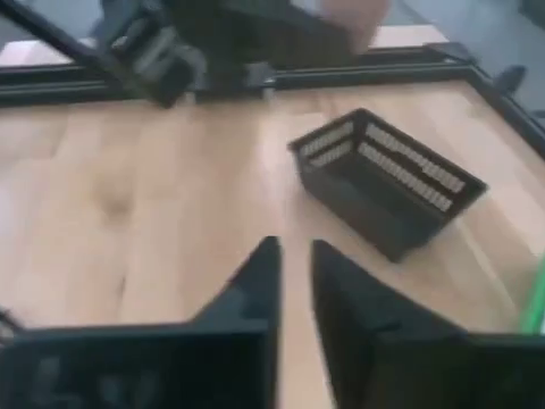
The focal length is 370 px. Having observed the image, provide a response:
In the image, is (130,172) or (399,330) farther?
(130,172)

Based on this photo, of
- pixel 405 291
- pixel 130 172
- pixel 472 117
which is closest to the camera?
pixel 405 291

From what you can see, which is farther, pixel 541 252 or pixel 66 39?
pixel 66 39

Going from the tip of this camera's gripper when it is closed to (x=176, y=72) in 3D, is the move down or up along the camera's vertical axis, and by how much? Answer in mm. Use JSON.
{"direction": "up", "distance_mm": 95}

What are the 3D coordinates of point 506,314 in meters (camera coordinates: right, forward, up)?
(0.199, 0.315, -0.093)

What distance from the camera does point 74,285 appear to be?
31.0 centimetres

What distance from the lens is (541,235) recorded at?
373mm

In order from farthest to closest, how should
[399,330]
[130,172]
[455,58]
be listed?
[455,58] > [130,172] > [399,330]

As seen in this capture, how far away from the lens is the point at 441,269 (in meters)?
0.341

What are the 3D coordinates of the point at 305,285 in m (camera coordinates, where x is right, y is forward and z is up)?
(0.029, 0.323, -0.071)

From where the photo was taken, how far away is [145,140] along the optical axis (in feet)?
1.442

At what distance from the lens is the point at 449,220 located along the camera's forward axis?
0.318 m

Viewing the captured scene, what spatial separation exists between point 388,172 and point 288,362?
0.234 metres

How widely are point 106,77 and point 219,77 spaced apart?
14.8 cm

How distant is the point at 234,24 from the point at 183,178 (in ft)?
0.762

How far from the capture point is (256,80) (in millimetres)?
499

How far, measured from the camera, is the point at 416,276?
1.099ft

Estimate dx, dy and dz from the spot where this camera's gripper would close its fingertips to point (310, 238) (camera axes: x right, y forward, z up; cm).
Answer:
(2.8, 24.8, -1.4)

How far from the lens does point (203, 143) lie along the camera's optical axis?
44.0 cm

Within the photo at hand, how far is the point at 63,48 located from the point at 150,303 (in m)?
0.329

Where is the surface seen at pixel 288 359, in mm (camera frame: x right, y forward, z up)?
(12, 280, -118)

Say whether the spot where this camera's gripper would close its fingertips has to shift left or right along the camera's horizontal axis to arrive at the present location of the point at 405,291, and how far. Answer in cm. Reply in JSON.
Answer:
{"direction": "right", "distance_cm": 10.8}

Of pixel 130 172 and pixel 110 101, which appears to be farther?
pixel 110 101

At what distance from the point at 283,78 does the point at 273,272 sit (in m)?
0.473

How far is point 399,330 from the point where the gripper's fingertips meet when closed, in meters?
0.049

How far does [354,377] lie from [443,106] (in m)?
0.529

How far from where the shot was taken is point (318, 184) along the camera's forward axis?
1.204 feet
